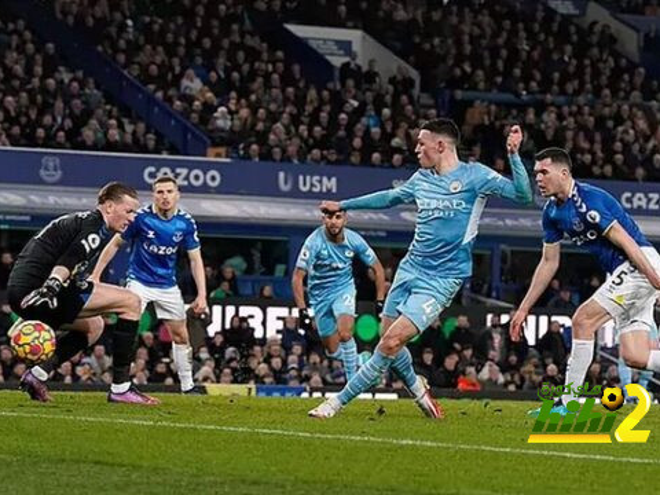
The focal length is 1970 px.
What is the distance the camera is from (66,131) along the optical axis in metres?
33.9

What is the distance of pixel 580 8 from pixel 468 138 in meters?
11.7

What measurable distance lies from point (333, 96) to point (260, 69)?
1.53 metres

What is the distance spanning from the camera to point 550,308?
32363 millimetres

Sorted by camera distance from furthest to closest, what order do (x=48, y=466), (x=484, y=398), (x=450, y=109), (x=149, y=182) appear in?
(x=450, y=109) → (x=149, y=182) → (x=484, y=398) → (x=48, y=466)

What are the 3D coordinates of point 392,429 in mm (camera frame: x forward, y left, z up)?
(14531, -462, -1345)

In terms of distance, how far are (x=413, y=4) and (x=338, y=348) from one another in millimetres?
24758

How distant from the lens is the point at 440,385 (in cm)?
2937

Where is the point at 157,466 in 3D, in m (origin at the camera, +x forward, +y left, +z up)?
(11.25, 0.99, -1.26)

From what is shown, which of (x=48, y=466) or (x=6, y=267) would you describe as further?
(x=6, y=267)

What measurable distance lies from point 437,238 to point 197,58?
22.6 m

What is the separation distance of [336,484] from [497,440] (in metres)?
3.33

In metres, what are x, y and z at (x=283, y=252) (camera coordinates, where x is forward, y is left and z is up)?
(35.90, 0.84, -0.09)

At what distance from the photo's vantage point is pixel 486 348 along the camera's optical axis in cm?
3118

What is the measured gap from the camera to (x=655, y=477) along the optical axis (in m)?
11.1

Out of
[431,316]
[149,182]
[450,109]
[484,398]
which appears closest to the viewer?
[431,316]

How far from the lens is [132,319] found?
17.2 m

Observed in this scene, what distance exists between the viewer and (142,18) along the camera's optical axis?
38.8 metres

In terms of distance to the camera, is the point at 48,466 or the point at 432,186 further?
the point at 432,186

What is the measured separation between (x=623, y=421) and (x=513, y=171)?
209cm

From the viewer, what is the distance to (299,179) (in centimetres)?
3559

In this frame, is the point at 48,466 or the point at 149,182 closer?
the point at 48,466

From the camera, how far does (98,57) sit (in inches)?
1448
